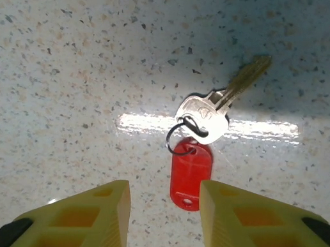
the red tag seen at (190, 175)_width = 2 centimeters
the key seen at (210, 113) distance from viewpoint = 12 centimeters
